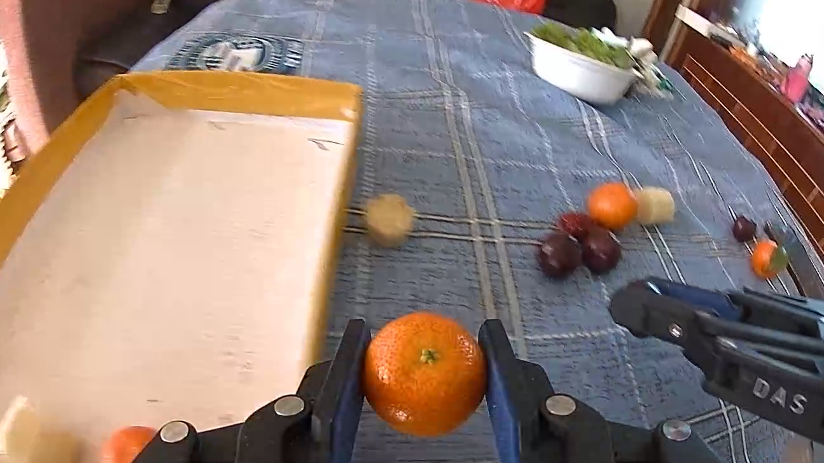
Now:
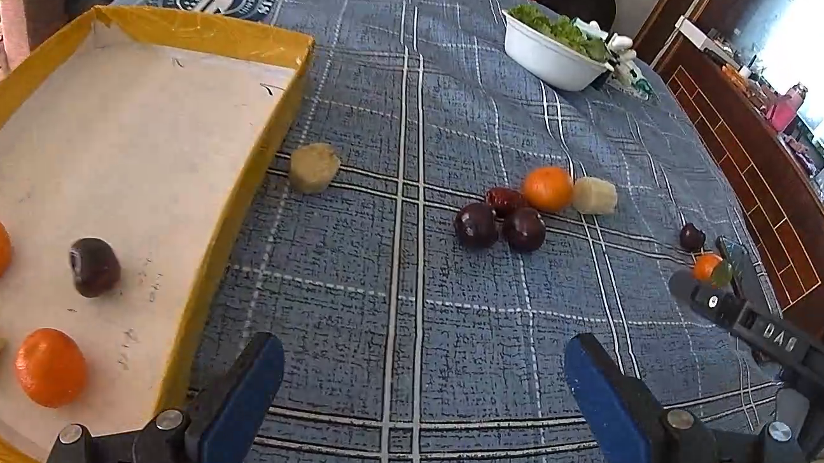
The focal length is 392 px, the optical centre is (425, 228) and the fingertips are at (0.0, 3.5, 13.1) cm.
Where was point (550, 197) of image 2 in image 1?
[617, 214]
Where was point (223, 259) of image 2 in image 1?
[318, 328]
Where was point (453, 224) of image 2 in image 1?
[535, 257]
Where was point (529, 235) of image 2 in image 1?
[607, 256]
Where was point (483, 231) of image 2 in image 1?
[566, 260]
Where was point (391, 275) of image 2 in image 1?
[487, 318]
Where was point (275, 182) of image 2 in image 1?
[350, 240]
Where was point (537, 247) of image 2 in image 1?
[613, 266]
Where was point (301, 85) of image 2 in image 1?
[358, 136]
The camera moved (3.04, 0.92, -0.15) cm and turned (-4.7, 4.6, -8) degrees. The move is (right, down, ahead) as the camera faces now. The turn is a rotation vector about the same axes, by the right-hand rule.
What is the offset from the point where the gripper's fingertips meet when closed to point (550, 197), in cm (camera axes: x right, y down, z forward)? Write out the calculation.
Same point in image 1: (617, 214)
Lens distortion: too large to triangulate
Estimated depth: about 27.6 cm
Right of the camera: about 9.2 cm
Down from the camera: about -2.3 cm
From the fingertips = (right, down, depth) - fingertips = (9.2, -2.3, 27.6) - (0.0, 3.5, 13.1) = (9.2, -5.8, 14.5) cm
Between the fingers? no
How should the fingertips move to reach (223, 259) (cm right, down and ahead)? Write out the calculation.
Same point in image 1: (318, 328)
Lens distortion: too large to triangulate
Estimated depth: about 16.4 cm
Right of the camera: about -9.4 cm
Down from the camera: about 1.4 cm
From the fingertips = (right, down, depth) - fingertips = (-9.4, 1.4, 16.4) - (0.0, 3.5, 13.1) = (-9.4, -2.1, 3.3) cm
Between the fingers? no
